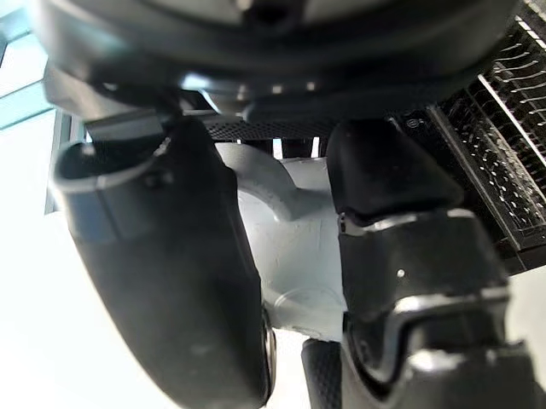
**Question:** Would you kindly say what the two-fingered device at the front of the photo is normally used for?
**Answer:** Grasping and holding objects

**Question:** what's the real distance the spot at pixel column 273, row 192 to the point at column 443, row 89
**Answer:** 0.053 m

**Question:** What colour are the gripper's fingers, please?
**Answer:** Mostly black

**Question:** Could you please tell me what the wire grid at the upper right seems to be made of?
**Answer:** It seems to be made of metal.

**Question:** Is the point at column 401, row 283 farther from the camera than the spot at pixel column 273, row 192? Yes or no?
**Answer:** No

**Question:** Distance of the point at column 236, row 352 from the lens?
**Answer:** 0.060 m

